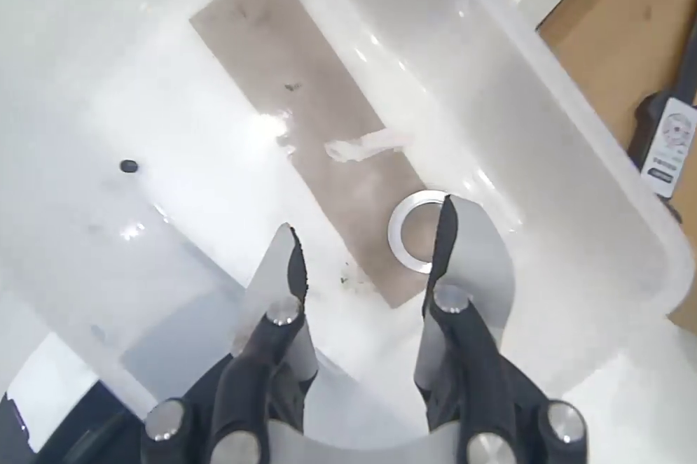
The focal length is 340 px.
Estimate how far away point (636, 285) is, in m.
0.132
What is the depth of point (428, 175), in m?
0.205
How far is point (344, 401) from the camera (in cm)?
21.3
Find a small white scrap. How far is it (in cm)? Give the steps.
Location: (371, 146)
Edge pixels: (328, 155), (409, 136)
Span in pixels = √((409 − 328)² + (155 − 136)²) = 83 px
True span ≈ 4.9 cm
Distance = focal length × true span ÷ span in pixels = 340 × 4.9 ÷ 83 = 20.1 cm
